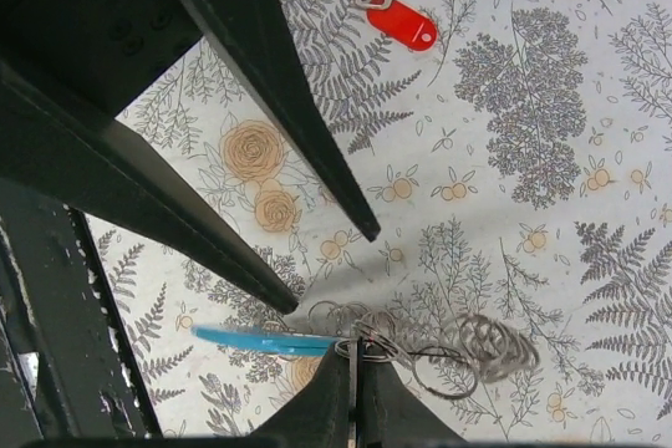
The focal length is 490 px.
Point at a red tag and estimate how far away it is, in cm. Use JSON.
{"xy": [400, 23], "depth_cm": 31.1}
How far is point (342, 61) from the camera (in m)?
0.31
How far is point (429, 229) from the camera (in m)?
0.31
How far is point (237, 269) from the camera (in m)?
0.13
